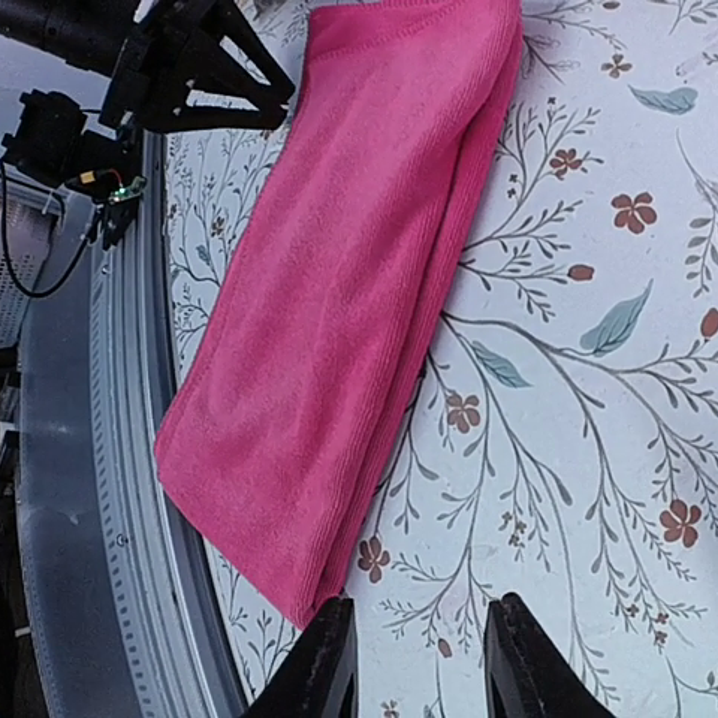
Tell me the sideways distance I'd have to cover to line up with the pink towel at [280, 430].
=> 6.1 centimeters left
Determine the axial distance between the fingertips and the pink towel at [280, 430].
=> 12.7 centimeters
